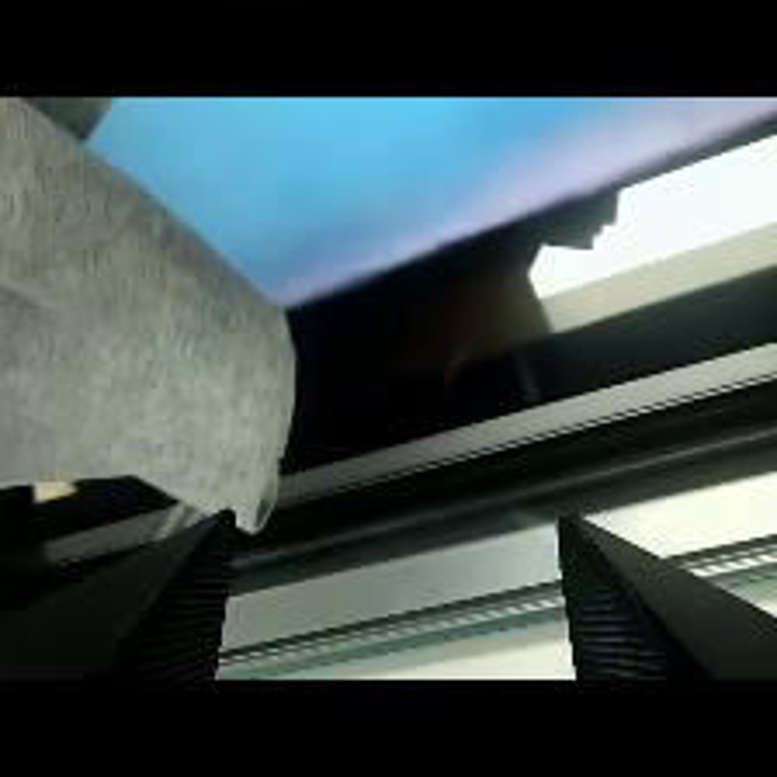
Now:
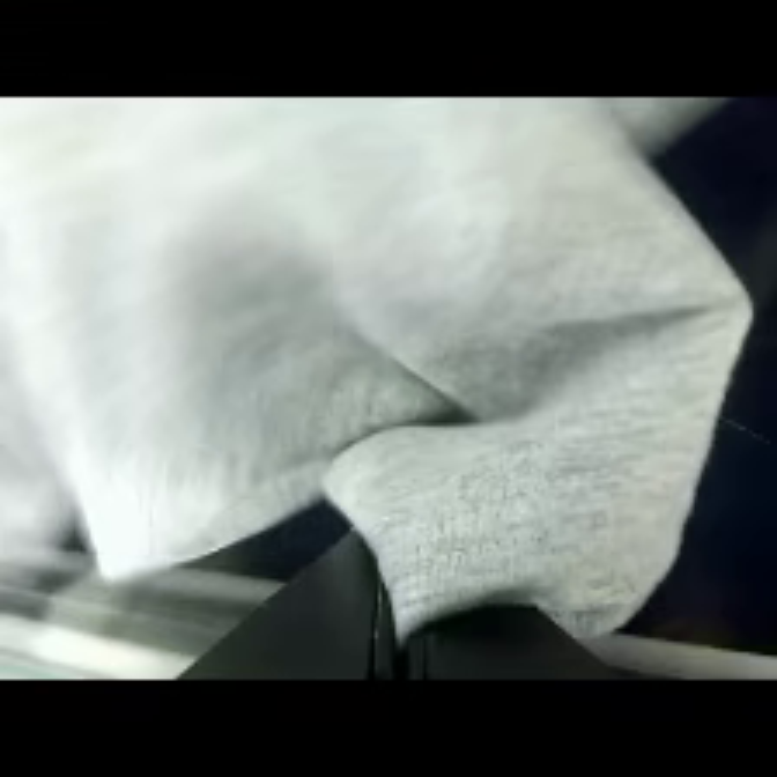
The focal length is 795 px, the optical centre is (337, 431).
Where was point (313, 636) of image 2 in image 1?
on the gripper
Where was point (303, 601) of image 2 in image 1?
on the gripper
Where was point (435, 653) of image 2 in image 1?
on the gripper
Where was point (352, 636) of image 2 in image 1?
on the gripper
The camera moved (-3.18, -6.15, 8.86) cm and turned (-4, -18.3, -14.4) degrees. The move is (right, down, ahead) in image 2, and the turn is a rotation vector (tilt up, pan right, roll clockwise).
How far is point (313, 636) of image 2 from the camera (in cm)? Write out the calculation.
In image 1: it moves with the camera, so can't triangulate
Estimated depth ≈ 10.6 cm
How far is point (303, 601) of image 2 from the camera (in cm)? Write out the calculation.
In image 1: it moves with the camera, so can't triangulate
Estimated depth ≈ 11.8 cm
